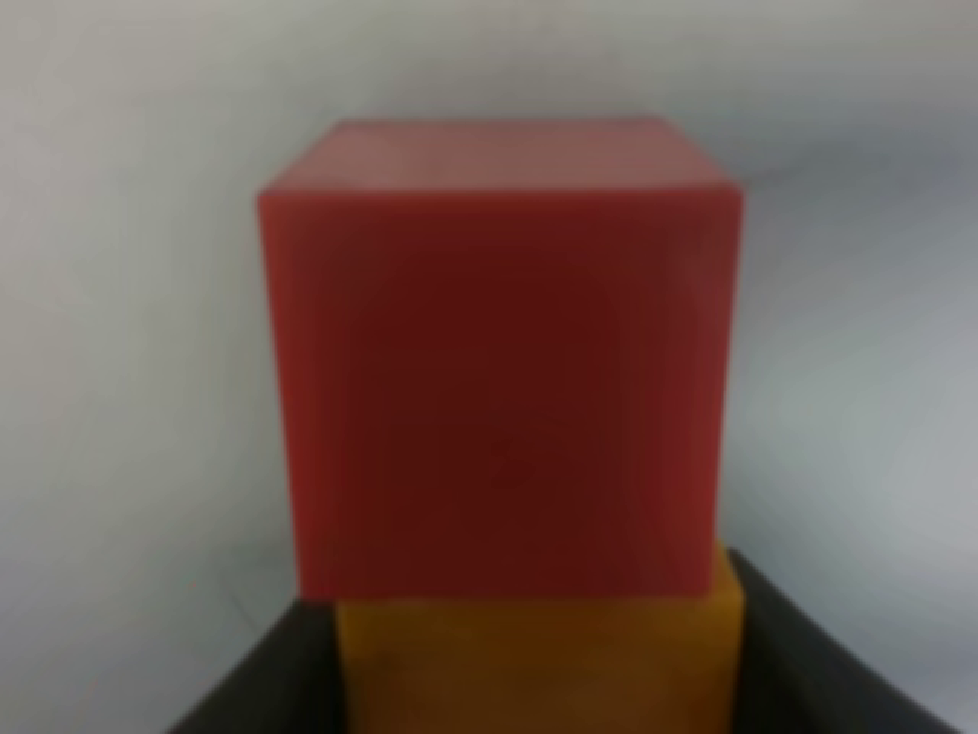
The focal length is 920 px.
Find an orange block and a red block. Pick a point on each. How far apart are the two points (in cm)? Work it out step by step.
Orange block: at (616, 665), depth: about 10.1 cm
Red block: at (505, 294), depth: about 7.9 cm
Difference in the image plane: about 4.1 cm
Depth difference = 10.1 - 7.9 = 2.2 cm
Straight-line distance = sqrt(difference in the image plane^2 + depth difference^2) = sqrt(4.1^2 + 2.2^2) = 4.7 cm
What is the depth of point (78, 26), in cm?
10.6
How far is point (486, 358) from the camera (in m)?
0.082
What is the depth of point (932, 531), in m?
0.138
